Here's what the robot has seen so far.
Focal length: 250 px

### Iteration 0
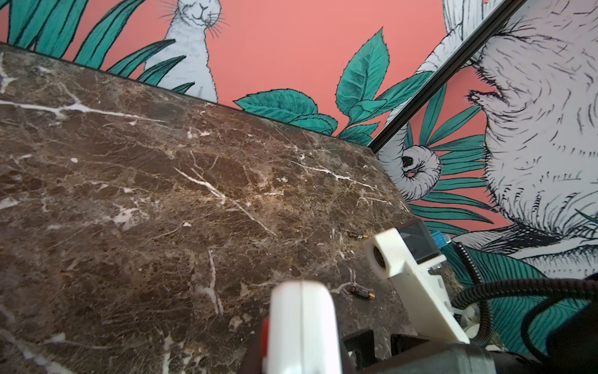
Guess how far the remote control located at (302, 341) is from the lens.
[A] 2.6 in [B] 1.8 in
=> A
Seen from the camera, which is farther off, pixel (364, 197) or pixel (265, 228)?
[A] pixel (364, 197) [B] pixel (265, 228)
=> A

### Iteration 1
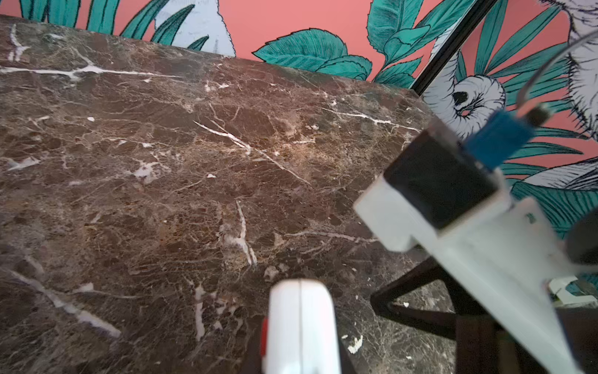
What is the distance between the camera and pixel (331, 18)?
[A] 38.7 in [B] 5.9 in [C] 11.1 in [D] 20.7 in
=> D
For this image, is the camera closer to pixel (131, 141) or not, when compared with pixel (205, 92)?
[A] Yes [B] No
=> A
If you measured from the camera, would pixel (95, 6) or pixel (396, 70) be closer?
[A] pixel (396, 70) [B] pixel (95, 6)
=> B

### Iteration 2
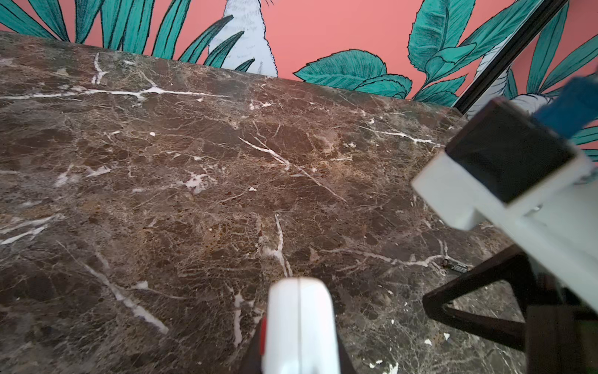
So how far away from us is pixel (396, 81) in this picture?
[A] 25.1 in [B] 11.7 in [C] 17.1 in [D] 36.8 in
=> A
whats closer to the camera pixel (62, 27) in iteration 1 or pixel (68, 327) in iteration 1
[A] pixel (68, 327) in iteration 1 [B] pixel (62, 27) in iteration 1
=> A
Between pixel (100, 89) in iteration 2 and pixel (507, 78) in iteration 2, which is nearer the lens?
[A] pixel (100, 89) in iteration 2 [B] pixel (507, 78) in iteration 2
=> A

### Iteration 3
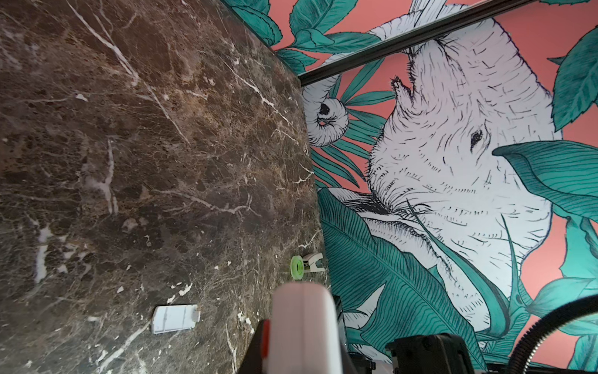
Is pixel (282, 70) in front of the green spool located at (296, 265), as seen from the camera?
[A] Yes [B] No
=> B

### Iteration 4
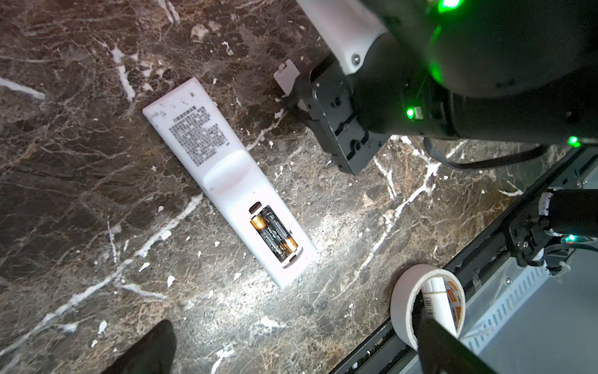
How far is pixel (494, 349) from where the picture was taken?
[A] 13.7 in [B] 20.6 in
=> A
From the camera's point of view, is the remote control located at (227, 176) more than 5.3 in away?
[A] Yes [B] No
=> A
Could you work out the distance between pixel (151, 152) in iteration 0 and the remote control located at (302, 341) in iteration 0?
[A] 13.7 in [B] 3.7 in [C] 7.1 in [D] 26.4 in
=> A
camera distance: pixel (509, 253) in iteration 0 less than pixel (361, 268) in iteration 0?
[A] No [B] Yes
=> A
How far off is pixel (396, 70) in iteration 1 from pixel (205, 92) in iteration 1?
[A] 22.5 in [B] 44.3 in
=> A
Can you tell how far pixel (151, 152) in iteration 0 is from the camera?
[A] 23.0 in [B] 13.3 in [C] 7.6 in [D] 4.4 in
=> B
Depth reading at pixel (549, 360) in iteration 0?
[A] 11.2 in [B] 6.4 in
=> B
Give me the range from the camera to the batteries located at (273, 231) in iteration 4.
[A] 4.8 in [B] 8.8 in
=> B
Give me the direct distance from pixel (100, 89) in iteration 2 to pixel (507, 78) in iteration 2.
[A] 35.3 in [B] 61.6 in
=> A
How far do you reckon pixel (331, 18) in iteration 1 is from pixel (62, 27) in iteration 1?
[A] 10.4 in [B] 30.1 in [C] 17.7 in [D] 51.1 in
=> C
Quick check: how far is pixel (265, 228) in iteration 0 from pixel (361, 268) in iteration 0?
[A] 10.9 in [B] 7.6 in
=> B
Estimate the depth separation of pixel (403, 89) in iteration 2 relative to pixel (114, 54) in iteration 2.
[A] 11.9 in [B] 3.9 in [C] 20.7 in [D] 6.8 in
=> A
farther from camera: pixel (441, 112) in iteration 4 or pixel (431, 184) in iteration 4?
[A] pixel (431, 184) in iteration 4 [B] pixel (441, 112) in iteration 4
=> A
